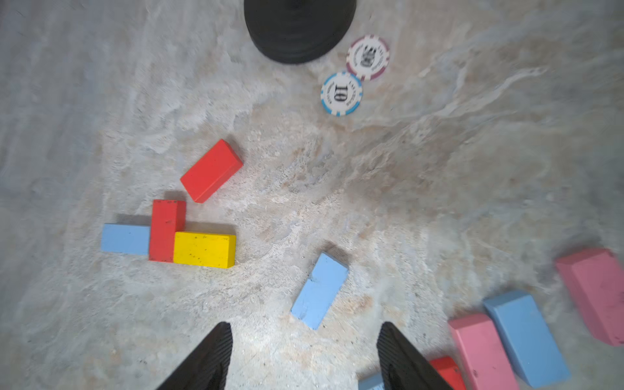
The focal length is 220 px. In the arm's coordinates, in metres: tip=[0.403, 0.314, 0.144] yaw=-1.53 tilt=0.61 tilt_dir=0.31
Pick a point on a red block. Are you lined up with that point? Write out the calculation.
Red block: pixel (219, 163)
Where the gripper would land if it went straight down: (325, 280)
Gap right in the image ≈ -0.104 m
Gap up in the image ≈ 0.103 m
Image right, in the arm's axes = (cos(yaw), sin(yaw)) = (cos(-1.53), sin(-1.53)) = (0.041, -0.999)
Image up, in the arm's axes = (-sin(yaw), cos(yaw)) = (0.999, 0.041)
Move = gap right · image right + gap up · image up = -0.104 · (0.041, -0.999) + 0.103 · (0.999, 0.041) = (0.099, 0.108) m
Goal = tip + move = (0.403, 0.314) + (0.099, 0.108) = (0.502, 0.422) m
Length of the move = √(0.099² + 0.108²) = 0.147 m
Lined up (within 0.02 m)? 0.147 ≥ 0.02, so no
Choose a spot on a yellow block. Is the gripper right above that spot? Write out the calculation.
Yellow block: pixel (204, 249)
Where the gripper would land if it went straight down: (325, 280)
Gap right in the image ≈ -0.118 m
Gap up in the image ≈ 0.023 m
Image right, in the arm's axes = (cos(yaw), sin(yaw)) = (cos(-1.53), sin(-1.53)) = (0.041, -0.999)
Image up, in the arm's axes = (-sin(yaw), cos(yaw)) = (0.999, 0.041)
Move = gap right · image right + gap up · image up = -0.118 · (0.041, -0.999) + 0.023 · (0.999, 0.041) = (0.018, 0.119) m
Goal = tip + move = (0.403, 0.314) + (0.018, 0.119) = (0.421, 0.433) m
Length of the move = √(0.018² + 0.119²) = 0.120 m
Lined up (within 0.02 m)? 0.120 ≥ 0.02, so no
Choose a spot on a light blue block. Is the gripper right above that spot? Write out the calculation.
Light blue block: pixel (124, 239)
Where the gripper would land if it went straight down: (325, 280)
Gap right in the image ≈ -0.215 m
Gap up in the image ≈ 0.032 m
Image right, in the arm's axes = (cos(yaw), sin(yaw)) = (cos(-1.53), sin(-1.53)) = (0.041, -0.999)
Image up, in the arm's axes = (-sin(yaw), cos(yaw)) = (0.999, 0.041)
Move = gap right · image right + gap up · image up = -0.215 · (0.041, -0.999) + 0.032 · (0.999, 0.041) = (0.023, 0.216) m
Goal = tip + move = (0.403, 0.314) + (0.023, 0.216) = (0.426, 0.530) m
Length of the move = √(0.023² + 0.216²) = 0.217 m
Lined up (within 0.02 m)? 0.217 ≥ 0.02, so no
